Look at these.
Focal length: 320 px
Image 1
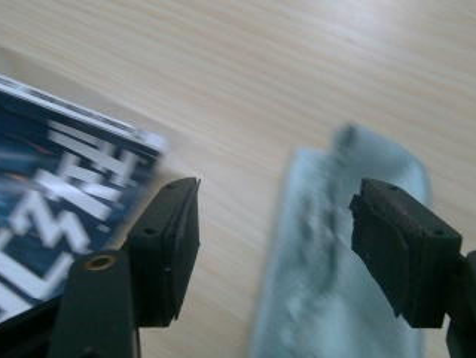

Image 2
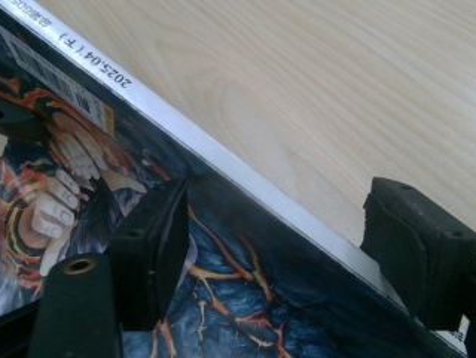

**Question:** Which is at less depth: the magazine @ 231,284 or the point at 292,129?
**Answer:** the magazine @ 231,284

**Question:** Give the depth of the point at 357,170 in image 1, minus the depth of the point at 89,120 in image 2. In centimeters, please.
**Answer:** 5.3 cm

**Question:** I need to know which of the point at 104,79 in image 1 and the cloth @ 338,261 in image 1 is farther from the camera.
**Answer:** the point at 104,79 in image 1

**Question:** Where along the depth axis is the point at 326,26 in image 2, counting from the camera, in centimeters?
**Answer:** 25.4 cm

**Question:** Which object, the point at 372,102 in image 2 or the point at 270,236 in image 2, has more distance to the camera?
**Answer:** the point at 372,102 in image 2

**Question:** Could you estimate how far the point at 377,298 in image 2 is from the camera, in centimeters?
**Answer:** 8.4 cm

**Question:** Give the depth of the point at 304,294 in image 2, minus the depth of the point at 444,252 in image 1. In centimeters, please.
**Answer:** 4.8 cm

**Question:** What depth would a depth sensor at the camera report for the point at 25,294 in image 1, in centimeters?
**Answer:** 15.4 cm

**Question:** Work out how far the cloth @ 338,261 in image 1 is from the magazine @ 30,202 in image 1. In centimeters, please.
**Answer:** 16.0 cm

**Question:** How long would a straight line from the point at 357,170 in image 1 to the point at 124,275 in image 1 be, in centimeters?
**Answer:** 14.3 cm

